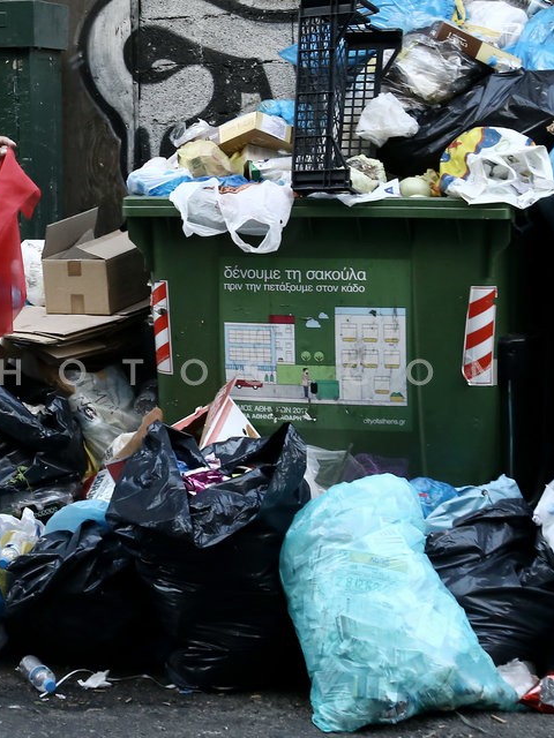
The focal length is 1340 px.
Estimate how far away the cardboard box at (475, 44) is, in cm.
494.1
